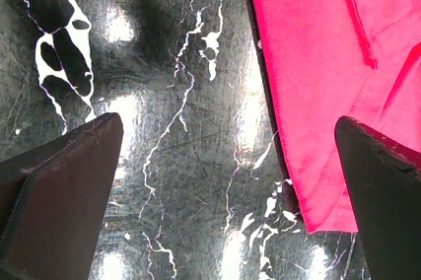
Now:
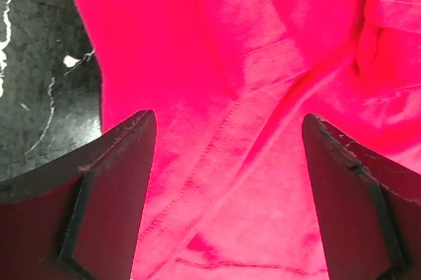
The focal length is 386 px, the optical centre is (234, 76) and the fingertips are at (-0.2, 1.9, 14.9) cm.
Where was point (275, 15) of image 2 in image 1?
out of view
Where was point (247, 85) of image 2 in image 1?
[383, 56]
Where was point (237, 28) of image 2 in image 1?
[376, 10]
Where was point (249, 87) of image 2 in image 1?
[384, 57]
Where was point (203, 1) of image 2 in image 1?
out of view
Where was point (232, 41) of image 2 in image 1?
[372, 21]
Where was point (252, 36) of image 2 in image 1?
[388, 15]
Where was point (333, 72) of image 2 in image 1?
out of view
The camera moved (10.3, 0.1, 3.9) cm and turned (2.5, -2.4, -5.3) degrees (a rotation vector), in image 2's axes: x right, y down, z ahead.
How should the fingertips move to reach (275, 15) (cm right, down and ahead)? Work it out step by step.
In image 1: out of view, so can't triangulate
Estimated depth ≈ 20.3 cm
Right of the camera = (x - centre x) × depth / focal length = (275 - 234) × 20.3 / 386 = 2.2 cm
Down from the camera = (y - centre y) × depth / focal length = (15 - 76) × 20.3 / 386 = -3.2 cm
From the fingertips = (right, down, depth) - fingertips = (2.2, -3.2, 20.3) - (-0.2, 1.9, 14.9) = (2.4, -5.1, 5.4) cm
Would the fingertips close on that exact spot? no
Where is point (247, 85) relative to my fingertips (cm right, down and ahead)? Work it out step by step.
In image 1: (383, 56)
Lens distortion: small
With the camera's turn undone = (383, 56) rotated by (-2.5, 2.4, 5.3) degrees = (402, 87)
Shift in x = 402 - 247 = 155 px
Pixels from centre = 402 - 234 = 168 px
Depth = (focal length × move right - pixels from centre × move ahead) / shift = (386 × 10.3 - 168 × 3.9) / 155 = (3975.8 - 655.2) / 155 = 3320.6 / 155 = 21.4 cm
Right of the camera = (x - centre x) × depth / focal length = (247 - 234) × 21.4 / 386 = 0.7 cm
Down from the camera = (y - centre y) × depth / focal length = (85 - 76) × 21.4 / 386 = 0.5 cm
From the fingertips = (right, down, depth) - fingertips = (0.7, 0.5, 21.4) - (-0.2, 1.9, 14.9) = (0.9, -1.4, 6.5) cm
Would the fingertips close on that exact spot? no
